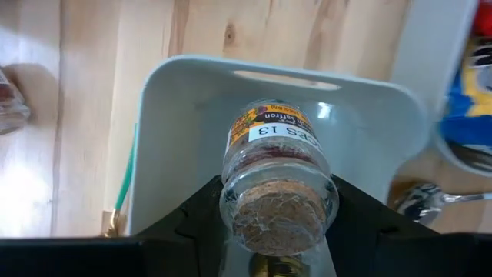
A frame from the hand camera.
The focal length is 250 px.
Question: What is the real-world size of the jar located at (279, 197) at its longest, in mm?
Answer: Probably 58mm.

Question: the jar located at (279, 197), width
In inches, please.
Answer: Just about 1.4in.

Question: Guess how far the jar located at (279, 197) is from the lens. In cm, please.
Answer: Close to 7.4cm.

